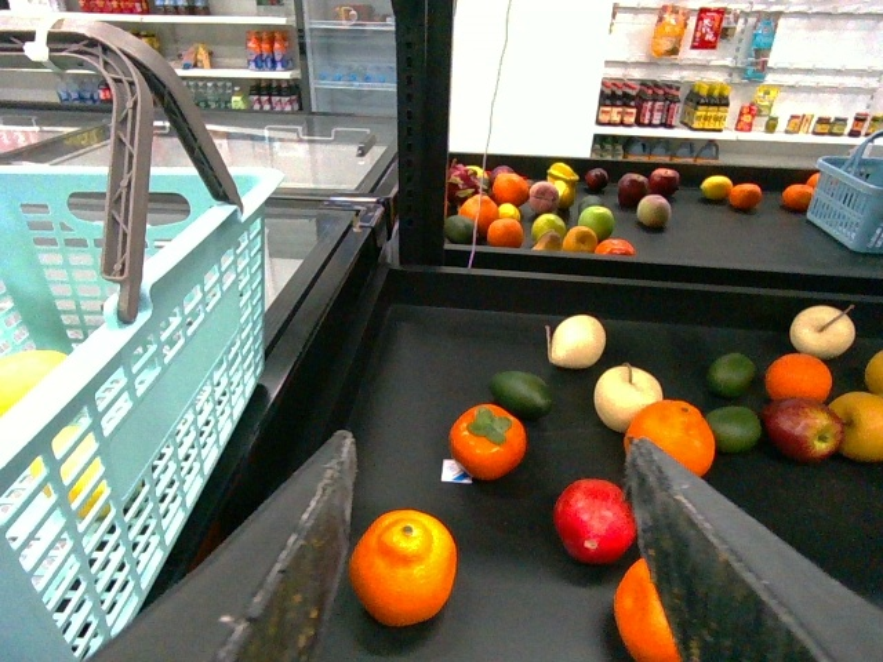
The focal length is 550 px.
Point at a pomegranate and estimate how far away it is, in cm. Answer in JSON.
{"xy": [593, 519], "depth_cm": 50.9}
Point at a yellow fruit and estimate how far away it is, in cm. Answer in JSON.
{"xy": [876, 370], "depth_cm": 75.2}
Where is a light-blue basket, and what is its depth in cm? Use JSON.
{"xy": [126, 400], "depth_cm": 27.5}
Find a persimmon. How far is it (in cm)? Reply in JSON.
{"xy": [486, 442], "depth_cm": 60.4}
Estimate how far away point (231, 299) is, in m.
0.402
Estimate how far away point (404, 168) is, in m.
0.886
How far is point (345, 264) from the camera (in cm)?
76.7
